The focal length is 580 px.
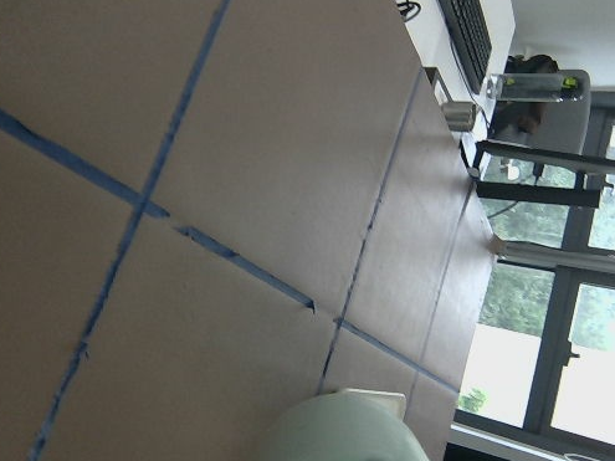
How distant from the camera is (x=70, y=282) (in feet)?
1.362

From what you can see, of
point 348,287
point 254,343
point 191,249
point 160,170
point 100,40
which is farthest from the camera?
point 348,287

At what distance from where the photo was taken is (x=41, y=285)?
15.53 inches

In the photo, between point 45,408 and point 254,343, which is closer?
point 45,408

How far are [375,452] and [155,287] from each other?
1.244ft

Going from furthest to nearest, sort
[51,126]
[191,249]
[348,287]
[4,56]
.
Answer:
[348,287] > [191,249] > [51,126] > [4,56]

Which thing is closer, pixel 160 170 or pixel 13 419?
pixel 13 419

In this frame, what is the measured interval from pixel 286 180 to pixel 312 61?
13.9 cm

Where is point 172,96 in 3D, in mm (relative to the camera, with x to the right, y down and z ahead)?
(-112, -111, 480)

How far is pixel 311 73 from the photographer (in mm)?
663

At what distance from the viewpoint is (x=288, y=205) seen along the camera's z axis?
2.194ft

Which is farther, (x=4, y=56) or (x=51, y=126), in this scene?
(x=51, y=126)

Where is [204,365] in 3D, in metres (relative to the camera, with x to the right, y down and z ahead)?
(-0.103, 0.136, 0.577)

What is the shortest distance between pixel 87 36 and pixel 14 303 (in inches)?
7.39

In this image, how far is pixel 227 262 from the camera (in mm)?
589

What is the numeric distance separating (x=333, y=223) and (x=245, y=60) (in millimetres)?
277

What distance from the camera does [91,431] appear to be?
1.490ft

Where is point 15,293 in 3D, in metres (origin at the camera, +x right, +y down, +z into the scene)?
(-0.193, 0.042, 0.378)

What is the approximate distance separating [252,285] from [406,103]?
427mm

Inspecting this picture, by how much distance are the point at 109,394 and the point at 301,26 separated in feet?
1.375

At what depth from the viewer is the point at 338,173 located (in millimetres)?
758

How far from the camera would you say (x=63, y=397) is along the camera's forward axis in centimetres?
42.6

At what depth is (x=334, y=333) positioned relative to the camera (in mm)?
796
